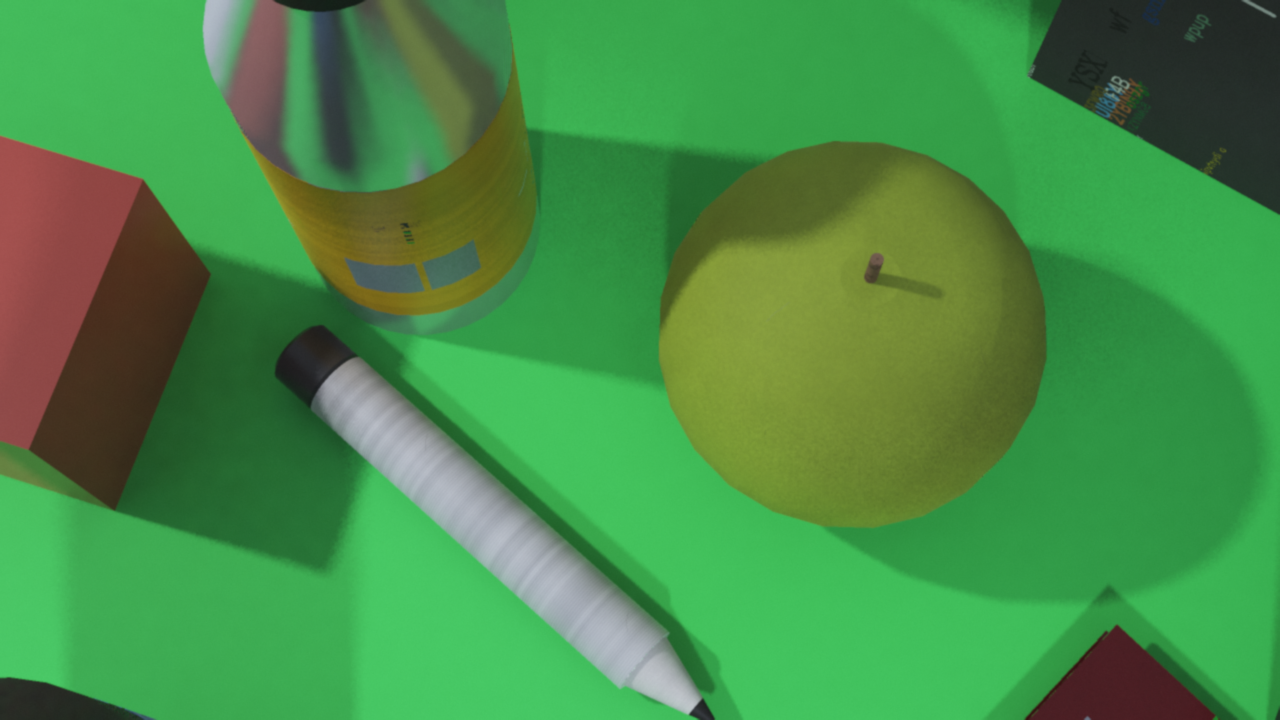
Under 20 cm from the camera, the spot at pixel 42,155? no
what is distance of the spot at pixel 1122,158 to the camera
In cm, please. The spot at pixel 1122,158 sits about 42.7 cm away.
Range to the marker seen at 487,519, in cm? Roughly 38.8 cm from the viewpoint.
What's the camera's distance to the spot at pixel 840,145, in cm? Somewhere near 36.5 cm.
